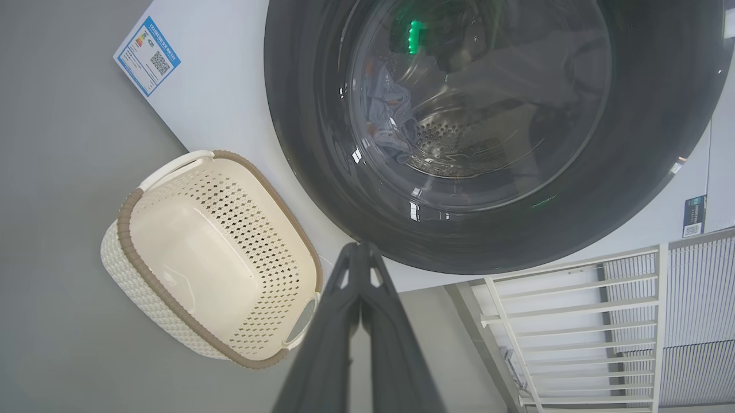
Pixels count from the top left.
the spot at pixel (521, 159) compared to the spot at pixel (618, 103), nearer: the spot at pixel (618, 103)
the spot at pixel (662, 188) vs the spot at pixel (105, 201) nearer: the spot at pixel (662, 188)
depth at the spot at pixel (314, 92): 34 cm
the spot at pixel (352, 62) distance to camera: 35 cm
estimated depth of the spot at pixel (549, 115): 32 cm
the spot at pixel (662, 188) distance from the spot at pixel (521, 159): 15 cm
